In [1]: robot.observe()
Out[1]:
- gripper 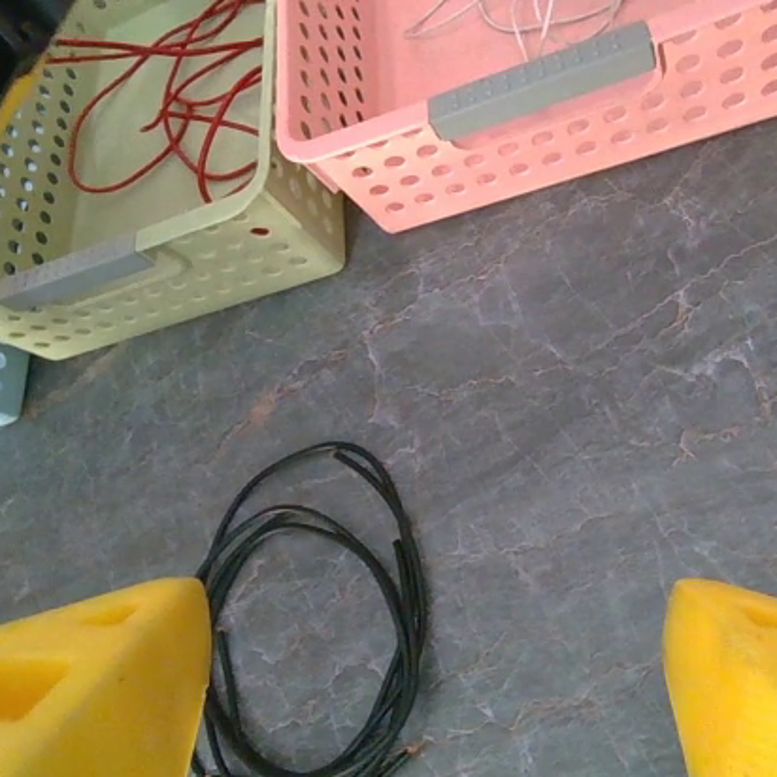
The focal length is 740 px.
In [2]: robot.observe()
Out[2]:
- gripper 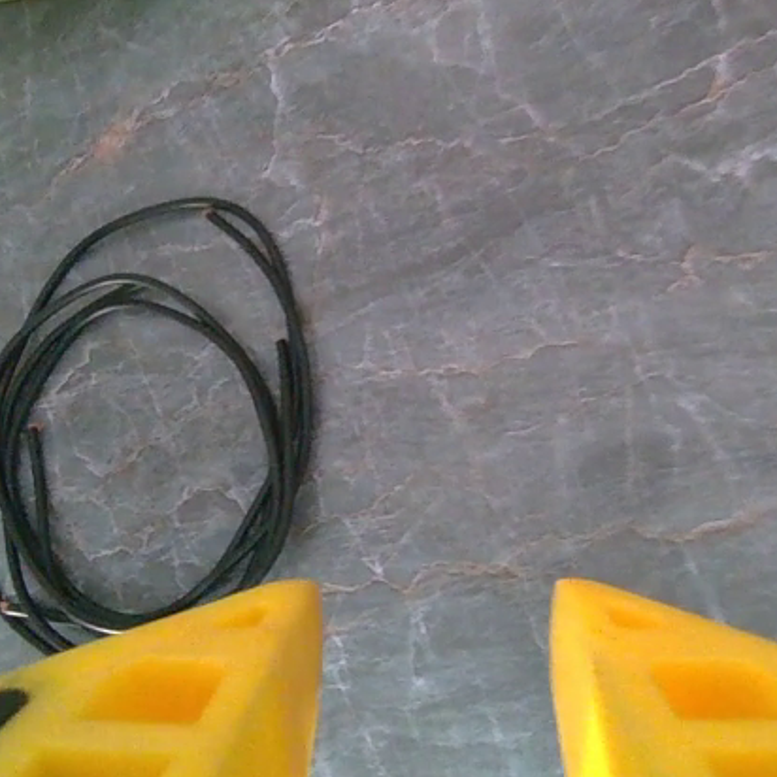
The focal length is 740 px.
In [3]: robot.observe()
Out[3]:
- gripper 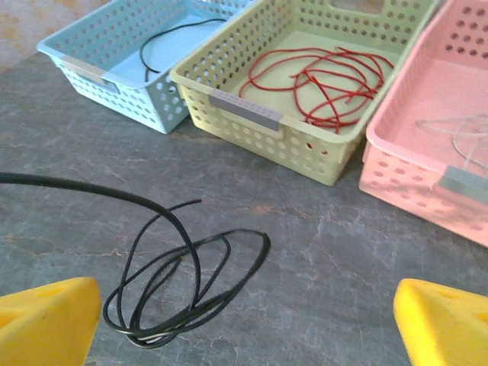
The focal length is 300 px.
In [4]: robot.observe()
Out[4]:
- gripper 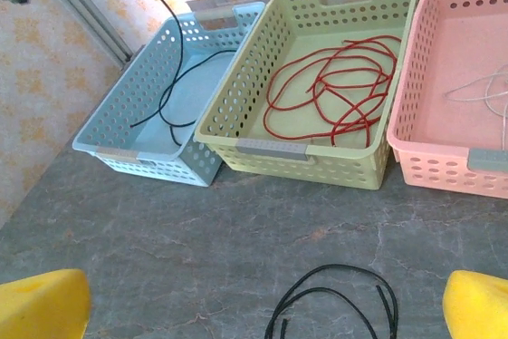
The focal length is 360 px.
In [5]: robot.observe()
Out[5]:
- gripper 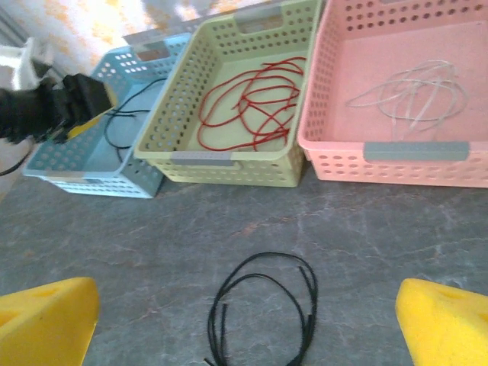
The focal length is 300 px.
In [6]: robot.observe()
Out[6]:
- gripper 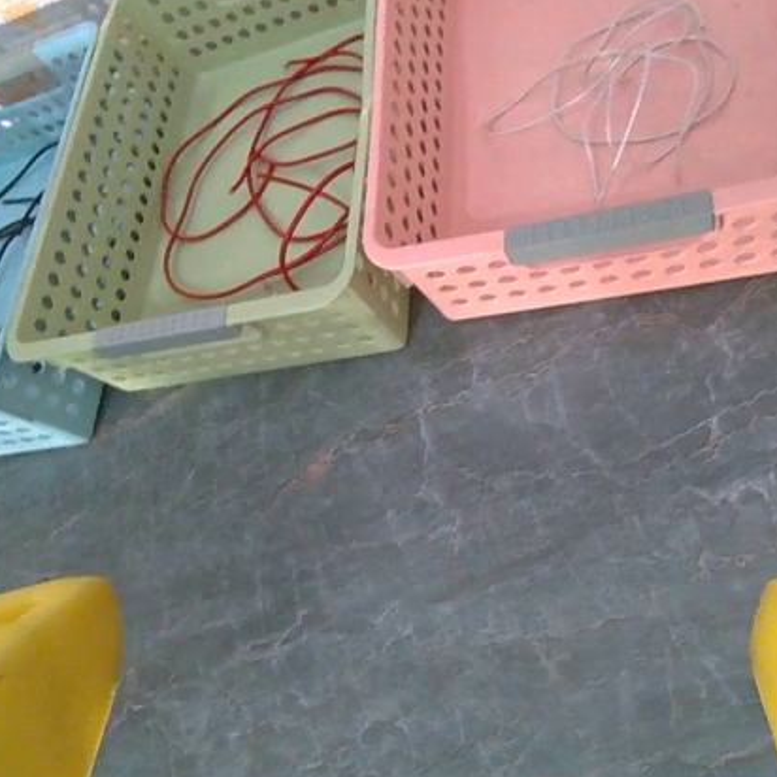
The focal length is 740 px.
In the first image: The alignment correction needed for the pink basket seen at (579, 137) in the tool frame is 5.7 cm right and 1.6 cm up.
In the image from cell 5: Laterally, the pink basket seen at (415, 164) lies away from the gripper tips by 16.0 cm right.
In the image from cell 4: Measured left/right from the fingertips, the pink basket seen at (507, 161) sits 17.5 cm right.
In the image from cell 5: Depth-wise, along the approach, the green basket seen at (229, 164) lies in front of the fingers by 23.2 cm.
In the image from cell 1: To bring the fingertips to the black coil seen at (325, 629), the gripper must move 4.5 cm left, 16.4 cm down and 14.7 cm forward.
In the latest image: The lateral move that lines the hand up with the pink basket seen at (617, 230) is 6.9 cm right.
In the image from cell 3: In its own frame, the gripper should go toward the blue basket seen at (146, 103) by 11.6 cm left and 0.3 cm up.
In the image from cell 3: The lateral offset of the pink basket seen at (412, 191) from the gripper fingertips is 14.5 cm right.
